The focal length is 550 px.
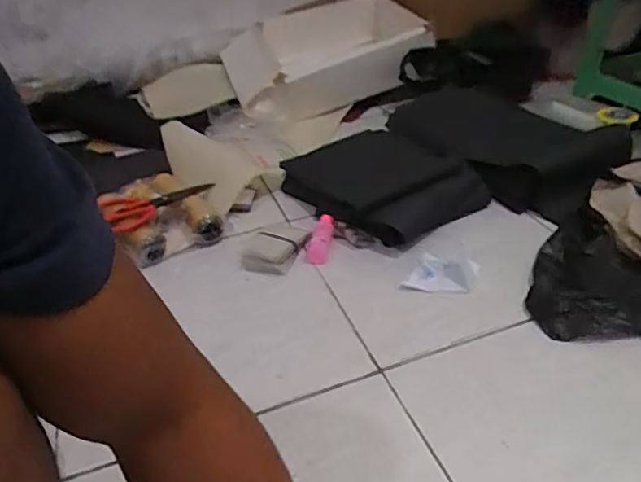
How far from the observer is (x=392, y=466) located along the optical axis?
595mm

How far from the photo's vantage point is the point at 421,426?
632 mm

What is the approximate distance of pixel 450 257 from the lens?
2.877ft

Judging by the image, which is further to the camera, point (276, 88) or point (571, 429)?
point (276, 88)

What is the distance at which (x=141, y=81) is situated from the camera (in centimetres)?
140.9

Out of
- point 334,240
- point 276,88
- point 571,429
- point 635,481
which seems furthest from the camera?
point 276,88

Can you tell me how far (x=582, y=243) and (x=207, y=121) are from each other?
870mm

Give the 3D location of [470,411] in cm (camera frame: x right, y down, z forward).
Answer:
(17.6, 20.0, 64.2)

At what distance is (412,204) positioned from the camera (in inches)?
38.14

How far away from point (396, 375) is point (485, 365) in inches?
4.58

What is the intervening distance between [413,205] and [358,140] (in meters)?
0.20

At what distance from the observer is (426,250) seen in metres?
0.89

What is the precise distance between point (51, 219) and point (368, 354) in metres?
0.56

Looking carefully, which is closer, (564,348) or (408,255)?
(564,348)

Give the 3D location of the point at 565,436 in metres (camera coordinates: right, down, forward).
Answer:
(0.272, 0.217, 0.606)

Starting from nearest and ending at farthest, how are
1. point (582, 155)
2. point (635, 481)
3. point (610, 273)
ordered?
1. point (635, 481)
2. point (610, 273)
3. point (582, 155)

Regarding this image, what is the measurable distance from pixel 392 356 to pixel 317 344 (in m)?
0.10

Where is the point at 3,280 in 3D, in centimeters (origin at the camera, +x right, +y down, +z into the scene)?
(-11.4, 1.4, 19.7)

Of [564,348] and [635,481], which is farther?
[564,348]

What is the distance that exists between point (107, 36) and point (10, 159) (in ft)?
4.68

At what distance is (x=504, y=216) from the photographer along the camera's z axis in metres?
0.97

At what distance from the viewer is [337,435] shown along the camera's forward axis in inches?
24.94

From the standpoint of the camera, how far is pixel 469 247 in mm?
893
